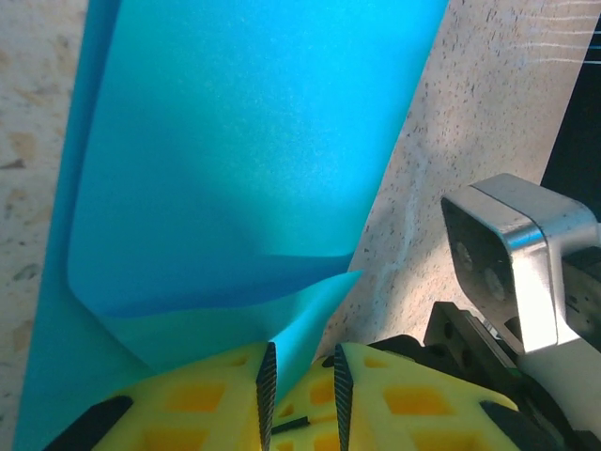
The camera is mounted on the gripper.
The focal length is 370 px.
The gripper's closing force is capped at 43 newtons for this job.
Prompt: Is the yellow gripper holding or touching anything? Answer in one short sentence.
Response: Its fingers are apart at the folded blue sheet, with no clear grip on it.

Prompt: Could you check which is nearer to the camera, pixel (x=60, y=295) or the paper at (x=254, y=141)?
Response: pixel (x=60, y=295)

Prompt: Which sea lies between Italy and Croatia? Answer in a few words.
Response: The Adriatic Sea

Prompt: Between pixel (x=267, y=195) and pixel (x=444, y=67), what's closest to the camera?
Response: Pixel (x=267, y=195) sits closer.

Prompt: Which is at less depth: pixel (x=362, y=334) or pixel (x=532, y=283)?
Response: Closer: pixel (x=532, y=283)

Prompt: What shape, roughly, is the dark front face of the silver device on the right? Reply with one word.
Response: Square

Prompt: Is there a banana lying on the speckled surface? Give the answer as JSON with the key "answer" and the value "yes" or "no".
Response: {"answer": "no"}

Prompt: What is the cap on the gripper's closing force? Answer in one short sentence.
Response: The closing force is capped at 43 newtons.

